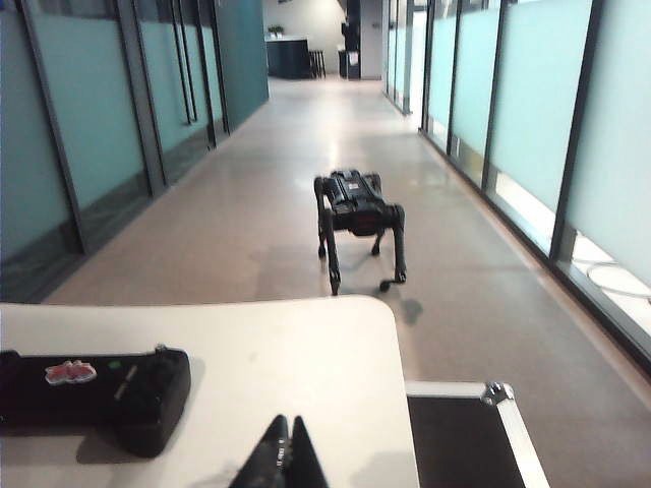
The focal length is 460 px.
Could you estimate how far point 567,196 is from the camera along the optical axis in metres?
2.020

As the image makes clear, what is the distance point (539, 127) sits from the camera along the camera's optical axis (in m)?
2.275

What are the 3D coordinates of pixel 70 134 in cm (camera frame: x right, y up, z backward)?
(-127.9, 53.0, -228.2)

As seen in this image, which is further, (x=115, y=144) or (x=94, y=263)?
(x=115, y=144)

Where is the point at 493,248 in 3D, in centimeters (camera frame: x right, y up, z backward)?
(84.1, -3.1, -240.2)

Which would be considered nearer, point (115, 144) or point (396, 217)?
point (396, 217)

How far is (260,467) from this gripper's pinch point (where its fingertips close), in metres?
0.016

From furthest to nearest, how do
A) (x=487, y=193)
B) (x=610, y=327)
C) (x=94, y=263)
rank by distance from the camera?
(x=487, y=193)
(x=94, y=263)
(x=610, y=327)

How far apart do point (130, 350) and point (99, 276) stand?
194.2 cm

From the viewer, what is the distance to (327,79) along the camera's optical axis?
308.79 inches

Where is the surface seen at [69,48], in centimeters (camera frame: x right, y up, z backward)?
(-128.0, 95.1, -226.9)

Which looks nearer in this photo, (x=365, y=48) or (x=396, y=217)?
(x=396, y=217)

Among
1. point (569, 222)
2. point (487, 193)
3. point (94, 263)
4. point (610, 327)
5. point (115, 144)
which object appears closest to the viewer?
point (610, 327)

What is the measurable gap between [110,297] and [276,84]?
21.081 ft

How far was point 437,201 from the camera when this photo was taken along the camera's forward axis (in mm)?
3099

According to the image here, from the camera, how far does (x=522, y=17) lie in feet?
7.932

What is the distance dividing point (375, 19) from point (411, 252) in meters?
5.752

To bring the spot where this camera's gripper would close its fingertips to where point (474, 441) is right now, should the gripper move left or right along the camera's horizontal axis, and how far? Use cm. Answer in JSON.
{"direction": "right", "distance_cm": 20.1}

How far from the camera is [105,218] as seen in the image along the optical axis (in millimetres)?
2633

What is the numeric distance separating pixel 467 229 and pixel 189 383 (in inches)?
94.56

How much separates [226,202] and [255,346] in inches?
109.51

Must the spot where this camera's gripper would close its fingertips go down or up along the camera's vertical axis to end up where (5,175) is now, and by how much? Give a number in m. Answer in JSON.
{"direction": "up", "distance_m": 0.303}

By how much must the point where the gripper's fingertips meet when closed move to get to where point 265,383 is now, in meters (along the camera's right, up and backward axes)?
(-0.056, -0.103, -0.365)

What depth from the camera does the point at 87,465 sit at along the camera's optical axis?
378 mm

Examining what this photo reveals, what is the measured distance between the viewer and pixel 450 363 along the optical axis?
156.5 centimetres

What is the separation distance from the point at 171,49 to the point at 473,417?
3672mm

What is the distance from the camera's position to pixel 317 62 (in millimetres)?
7351
